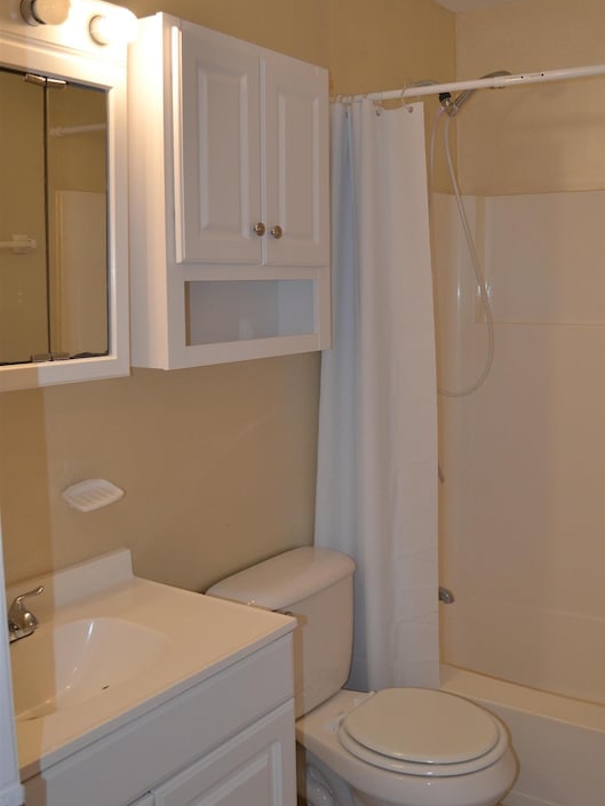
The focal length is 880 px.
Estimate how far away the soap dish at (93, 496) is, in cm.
181.0
